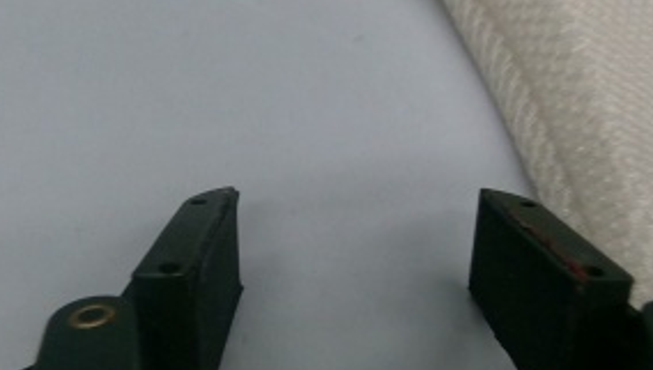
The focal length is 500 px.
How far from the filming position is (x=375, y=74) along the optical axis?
5.87 inches

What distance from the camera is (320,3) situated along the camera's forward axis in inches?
6.52

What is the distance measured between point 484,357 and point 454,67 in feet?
0.28

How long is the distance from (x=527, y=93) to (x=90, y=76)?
128mm

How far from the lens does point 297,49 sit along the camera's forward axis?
0.506ft

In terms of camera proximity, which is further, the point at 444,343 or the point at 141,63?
the point at 141,63

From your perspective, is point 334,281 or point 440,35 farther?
point 440,35

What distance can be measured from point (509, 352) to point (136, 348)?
0.193 feet

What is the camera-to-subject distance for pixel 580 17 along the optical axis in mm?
163

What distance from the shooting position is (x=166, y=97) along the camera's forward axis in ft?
0.47

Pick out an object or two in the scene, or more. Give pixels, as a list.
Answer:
- mesh (649, 74)

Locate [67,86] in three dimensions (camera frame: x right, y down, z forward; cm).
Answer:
(-7.7, -2.9, 14.5)

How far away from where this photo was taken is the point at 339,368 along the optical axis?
0.10m

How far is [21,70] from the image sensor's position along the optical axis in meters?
0.15

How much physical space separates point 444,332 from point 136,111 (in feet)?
0.33

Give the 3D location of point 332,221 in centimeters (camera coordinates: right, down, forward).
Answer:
(0.1, 0.9, 12.3)

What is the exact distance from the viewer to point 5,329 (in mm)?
107
